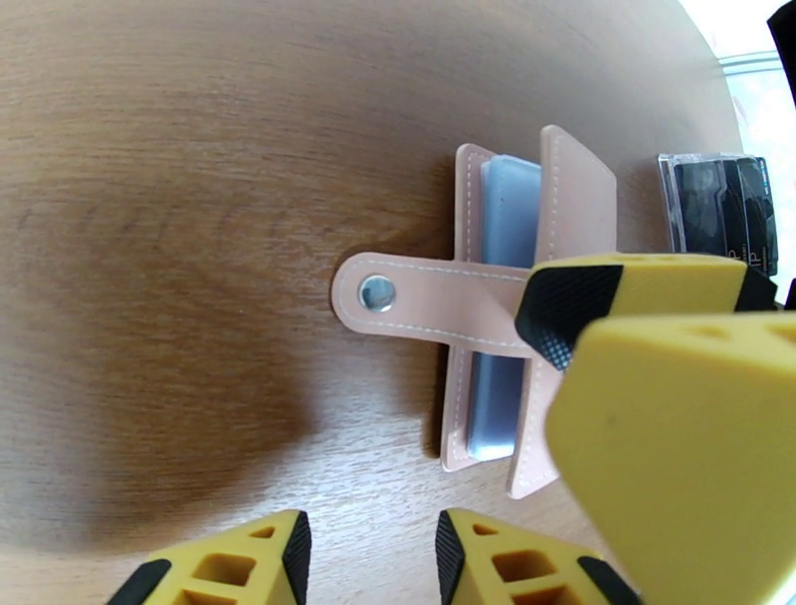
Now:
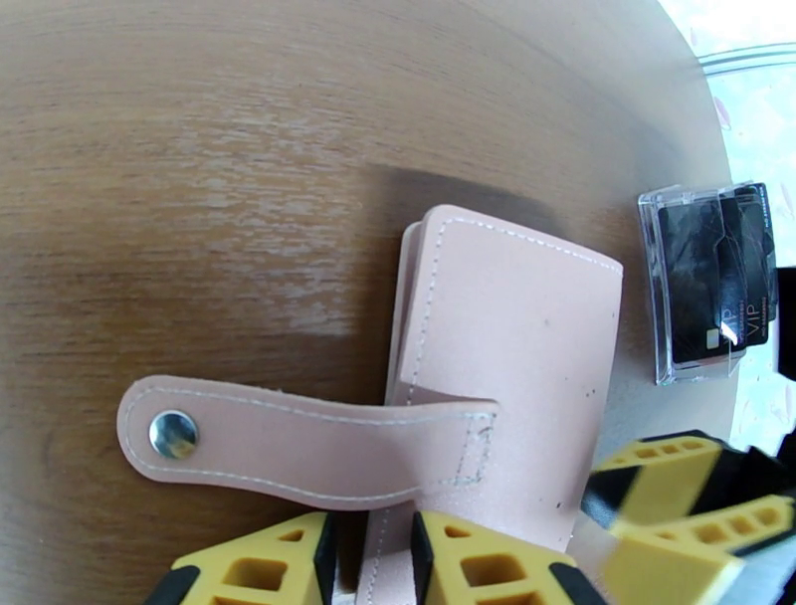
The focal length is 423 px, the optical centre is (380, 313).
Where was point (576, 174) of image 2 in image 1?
[613, 127]
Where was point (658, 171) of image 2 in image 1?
[675, 141]
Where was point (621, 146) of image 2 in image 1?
[646, 116]
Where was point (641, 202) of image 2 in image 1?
[660, 159]
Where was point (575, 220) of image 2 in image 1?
[613, 156]
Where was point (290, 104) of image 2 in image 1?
[452, 47]
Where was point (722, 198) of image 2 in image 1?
[724, 159]
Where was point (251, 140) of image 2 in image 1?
[433, 62]
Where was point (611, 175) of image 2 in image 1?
[638, 134]
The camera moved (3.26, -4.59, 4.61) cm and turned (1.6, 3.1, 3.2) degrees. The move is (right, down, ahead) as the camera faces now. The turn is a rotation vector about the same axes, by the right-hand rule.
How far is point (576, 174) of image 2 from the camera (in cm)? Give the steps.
Match in image 1: (613, 127)
Lens distortion: too large to triangulate
Depth by eye ≈ 13.6 cm
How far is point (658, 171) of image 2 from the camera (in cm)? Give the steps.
Match in image 1: (675, 141)
Lens distortion: too large to triangulate
Depth by eye ≈ 18.8 cm
